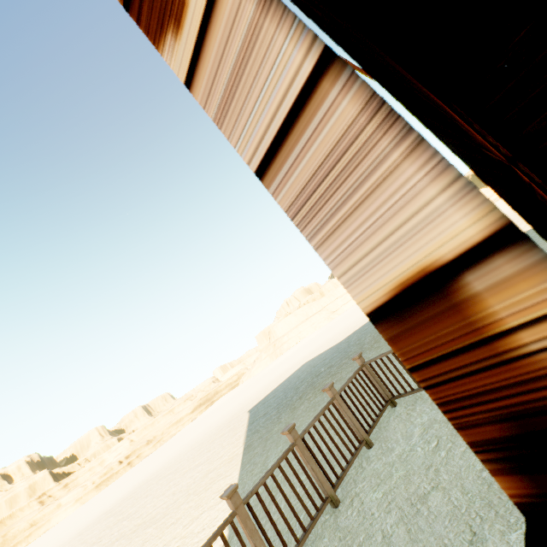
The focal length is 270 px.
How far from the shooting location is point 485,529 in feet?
6.52

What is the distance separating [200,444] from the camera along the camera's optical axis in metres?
18.9

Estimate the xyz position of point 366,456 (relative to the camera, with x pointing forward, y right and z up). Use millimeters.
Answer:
(3875, 1314, -2597)

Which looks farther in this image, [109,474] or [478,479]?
[109,474]

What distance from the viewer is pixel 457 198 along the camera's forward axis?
0.29 meters

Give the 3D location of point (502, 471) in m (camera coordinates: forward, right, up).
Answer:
(0.33, 0.28, -0.24)

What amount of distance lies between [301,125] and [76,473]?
111035 mm

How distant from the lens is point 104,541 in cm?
1033

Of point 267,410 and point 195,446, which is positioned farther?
point 195,446

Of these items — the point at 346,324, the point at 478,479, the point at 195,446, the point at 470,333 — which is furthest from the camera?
the point at 346,324

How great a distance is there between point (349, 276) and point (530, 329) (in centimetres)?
20

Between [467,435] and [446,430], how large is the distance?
3.82 meters

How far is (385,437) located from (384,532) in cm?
162

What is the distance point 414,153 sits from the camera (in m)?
0.30

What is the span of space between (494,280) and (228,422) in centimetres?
2226

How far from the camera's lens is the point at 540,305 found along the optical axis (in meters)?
0.27

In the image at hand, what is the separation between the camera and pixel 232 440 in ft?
39.6

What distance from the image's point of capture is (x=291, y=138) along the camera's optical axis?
40 cm

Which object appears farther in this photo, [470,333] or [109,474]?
[109,474]

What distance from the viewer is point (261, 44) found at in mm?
395

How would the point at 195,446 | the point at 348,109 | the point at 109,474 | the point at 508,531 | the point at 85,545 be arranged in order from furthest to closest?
the point at 109,474
the point at 195,446
the point at 85,545
the point at 508,531
the point at 348,109

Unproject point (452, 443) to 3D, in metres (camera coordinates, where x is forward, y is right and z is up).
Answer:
(3.00, 1.96, -1.86)

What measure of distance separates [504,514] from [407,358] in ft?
9.03
